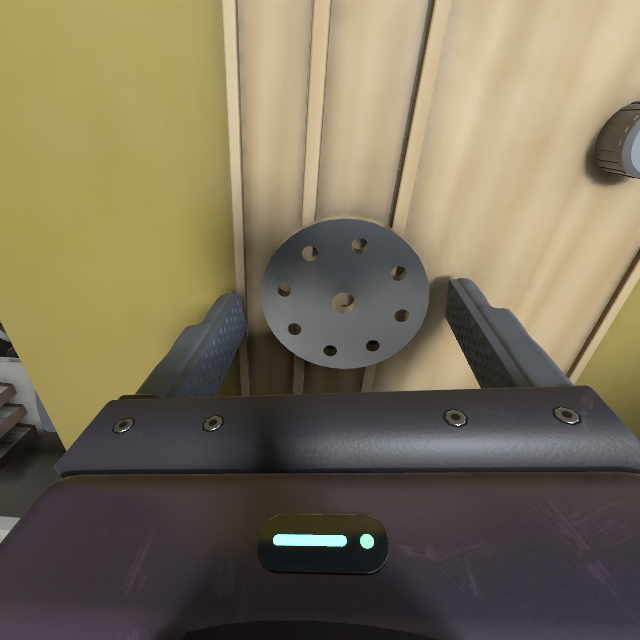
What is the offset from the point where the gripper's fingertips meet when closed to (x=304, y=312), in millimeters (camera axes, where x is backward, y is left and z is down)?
(-4, 18, 4)

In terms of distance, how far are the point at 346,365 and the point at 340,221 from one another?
3.02 inches

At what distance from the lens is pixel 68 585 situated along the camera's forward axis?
0.158 feet

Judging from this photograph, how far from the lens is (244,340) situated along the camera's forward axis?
0.189 meters

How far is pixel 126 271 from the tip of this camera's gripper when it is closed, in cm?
12.0

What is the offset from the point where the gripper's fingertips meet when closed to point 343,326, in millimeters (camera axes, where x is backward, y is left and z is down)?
(-7, -1, 11)

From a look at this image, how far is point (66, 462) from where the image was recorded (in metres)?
0.068

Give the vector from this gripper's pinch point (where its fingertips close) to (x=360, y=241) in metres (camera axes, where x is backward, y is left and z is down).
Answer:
(0.002, -0.009, -0.030)

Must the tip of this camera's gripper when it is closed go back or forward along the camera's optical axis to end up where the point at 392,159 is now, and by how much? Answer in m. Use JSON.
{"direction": "back", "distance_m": 0.021}

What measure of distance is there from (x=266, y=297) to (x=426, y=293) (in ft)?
0.248

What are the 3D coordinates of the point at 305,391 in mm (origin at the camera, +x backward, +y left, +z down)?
(-211, 9, 44)

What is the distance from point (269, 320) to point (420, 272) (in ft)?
0.249

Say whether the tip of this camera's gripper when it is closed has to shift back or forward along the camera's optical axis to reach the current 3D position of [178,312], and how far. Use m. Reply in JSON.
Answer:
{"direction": "forward", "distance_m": 0.034}

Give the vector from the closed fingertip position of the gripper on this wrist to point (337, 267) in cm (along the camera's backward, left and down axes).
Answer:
(0.9, 0.3, -1.6)

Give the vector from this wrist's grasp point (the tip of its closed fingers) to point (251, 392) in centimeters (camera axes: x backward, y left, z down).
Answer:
(-5.1, 5.4, 5.3)

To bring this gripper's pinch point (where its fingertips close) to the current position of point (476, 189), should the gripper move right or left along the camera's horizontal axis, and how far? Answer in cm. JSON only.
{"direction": "right", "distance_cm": 5.7}

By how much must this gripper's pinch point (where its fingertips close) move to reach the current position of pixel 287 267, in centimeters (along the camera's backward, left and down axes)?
(0.7, 2.5, -1.7)

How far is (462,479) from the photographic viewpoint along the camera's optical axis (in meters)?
0.056

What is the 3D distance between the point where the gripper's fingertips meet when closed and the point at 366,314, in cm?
1.3

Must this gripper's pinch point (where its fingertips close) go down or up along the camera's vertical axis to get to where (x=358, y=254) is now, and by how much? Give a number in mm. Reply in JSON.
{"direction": "up", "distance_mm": 22}
